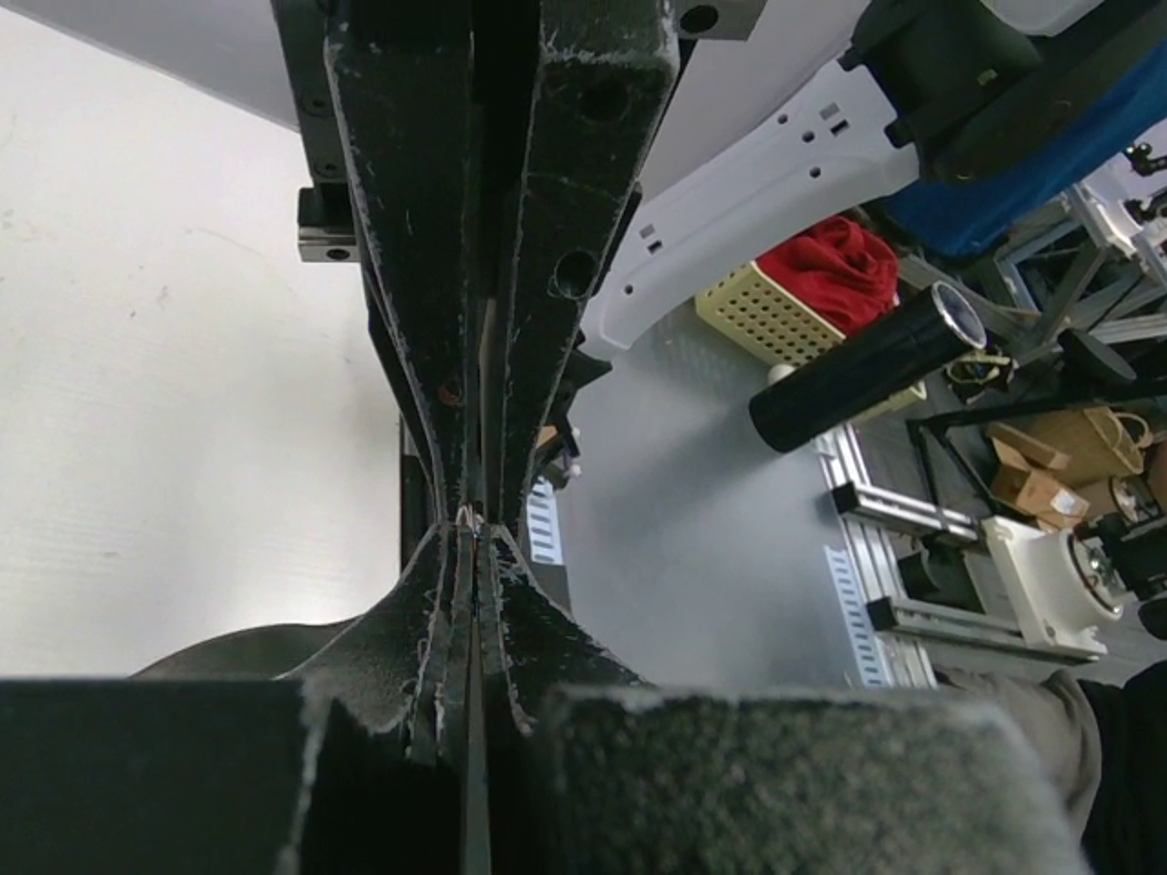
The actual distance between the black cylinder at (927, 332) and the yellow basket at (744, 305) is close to 18.1 centimetres.
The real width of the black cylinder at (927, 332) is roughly 6.4 centimetres.
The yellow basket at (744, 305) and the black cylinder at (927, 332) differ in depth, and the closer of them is the black cylinder.
